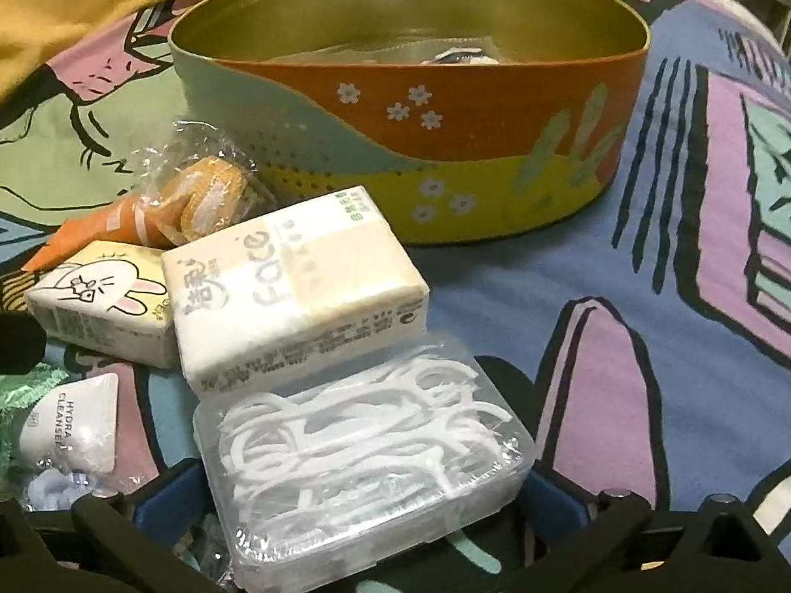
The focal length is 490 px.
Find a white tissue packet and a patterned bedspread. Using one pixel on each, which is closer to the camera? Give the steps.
White tissue packet: pixel (301, 288), depth: about 13.6 cm
Patterned bedspread: pixel (691, 338), depth: about 17.1 cm
Depths: 13.6 < 17.1
Closer to the camera: white tissue packet
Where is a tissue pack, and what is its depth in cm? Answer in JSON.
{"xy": [105, 300], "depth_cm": 16.6}
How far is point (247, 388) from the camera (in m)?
0.137
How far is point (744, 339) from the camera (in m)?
0.168
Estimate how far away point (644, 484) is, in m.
0.140
